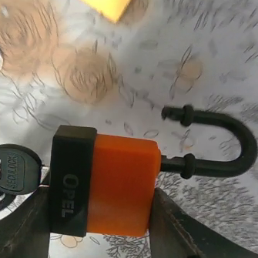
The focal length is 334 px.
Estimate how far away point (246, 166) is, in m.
0.136
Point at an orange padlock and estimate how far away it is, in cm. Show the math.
Location: (112, 186)
Edge pixels: (49, 190), (256, 152)
Size in the image = √((256 − 49)² + (190 − 152)²) = 210 px
Physical size ≈ 8.7 cm
Distance from the camera = focal length × physical size ÷ size in the image = 334 × 8.7 ÷ 210 = 13.8 cm
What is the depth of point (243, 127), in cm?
16.2
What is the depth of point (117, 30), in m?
0.161
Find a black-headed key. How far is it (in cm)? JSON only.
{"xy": [7, 172], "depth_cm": 13.9}
